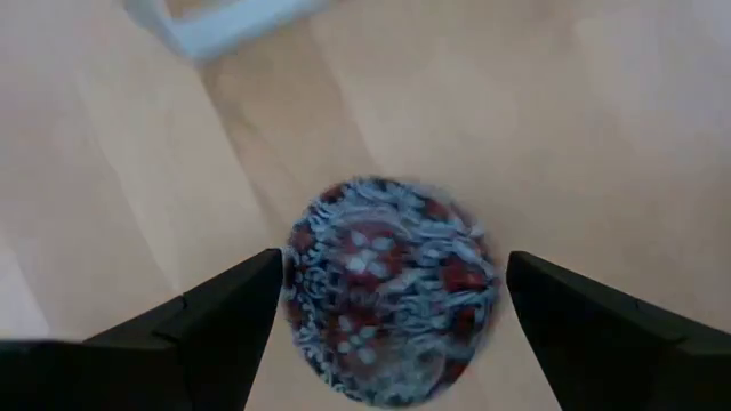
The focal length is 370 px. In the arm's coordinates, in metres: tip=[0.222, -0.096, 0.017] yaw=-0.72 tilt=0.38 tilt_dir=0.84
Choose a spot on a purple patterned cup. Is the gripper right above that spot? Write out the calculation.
Purple patterned cup: at (394, 291)
Where the gripper would land: (400, 267)
Offset right in the picture ≈ -0.002 m
Offset up in the picture ≈ -0.006 m
Picture right, in the arm's axes = (cos(yaw), sin(yaw)) = (cos(-0.72), sin(-0.72)) = (0.752, -0.659)
Picture up, in the arm's axes = (-sin(yaw), cos(yaw)) = (0.659, 0.752)
Move = offset right × picture right + offset up × picture up = -0.002 × (0.752, -0.659) + (-0.006) × (0.659, 0.752) = (-0.005, -0.003) m
Goal = tip + move = (0.222, -0.096) + (-0.005, -0.003) = (0.217, -0.099) m
Length of the move = √((-0.005)² + (-0.003)²) = 0.006 m
Lined up (within 0.02 m)? 0.006 < 0.02, so yes
